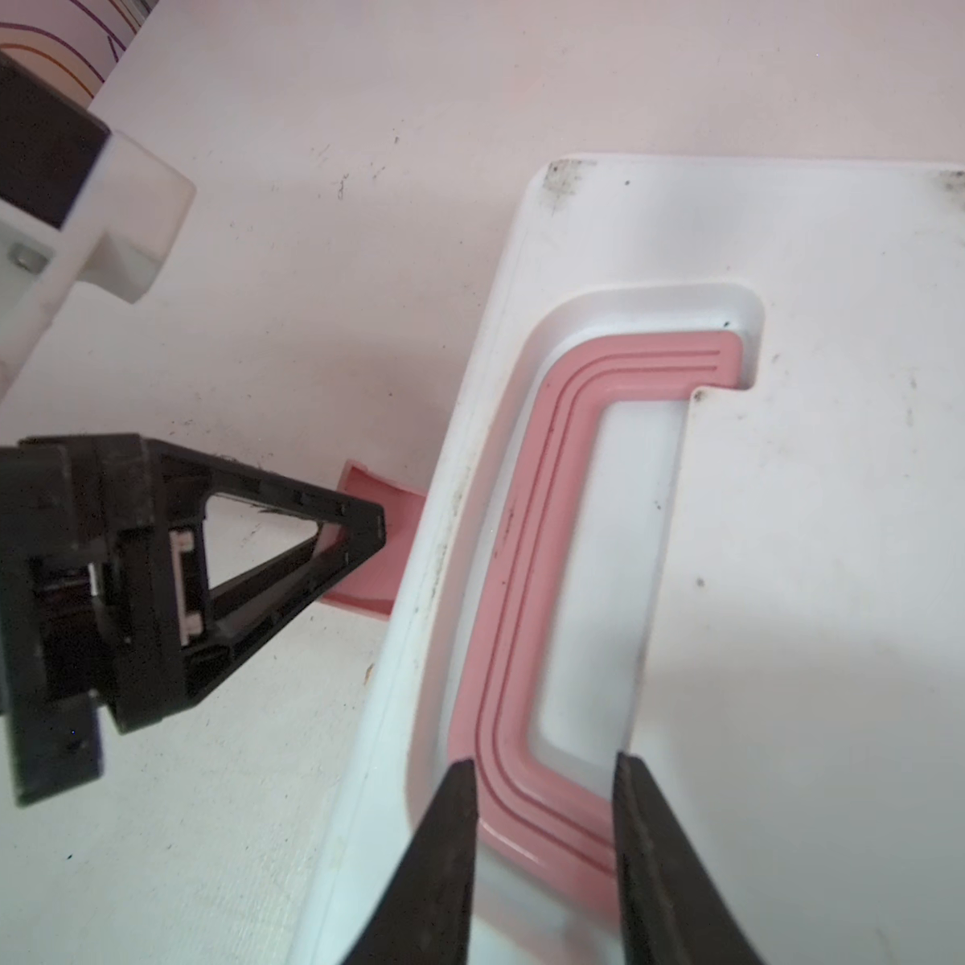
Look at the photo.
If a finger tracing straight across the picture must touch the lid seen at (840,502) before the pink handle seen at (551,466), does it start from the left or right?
Right

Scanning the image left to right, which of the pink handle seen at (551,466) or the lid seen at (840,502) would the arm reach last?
The lid

